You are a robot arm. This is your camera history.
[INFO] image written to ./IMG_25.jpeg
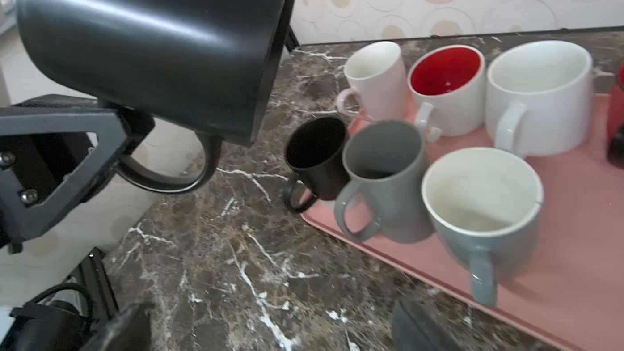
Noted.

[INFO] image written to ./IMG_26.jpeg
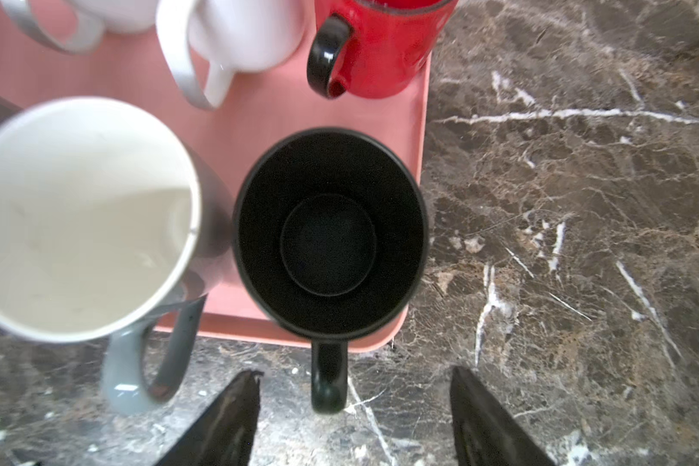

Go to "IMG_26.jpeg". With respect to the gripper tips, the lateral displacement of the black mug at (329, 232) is 1.5 centimeters left.
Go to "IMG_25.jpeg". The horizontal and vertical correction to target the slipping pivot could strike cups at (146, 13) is 4.3 centimeters left and 7.8 centimeters up.
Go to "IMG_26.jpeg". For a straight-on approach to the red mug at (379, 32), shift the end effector 1.6 centimeters right and 10.2 centimeters up.
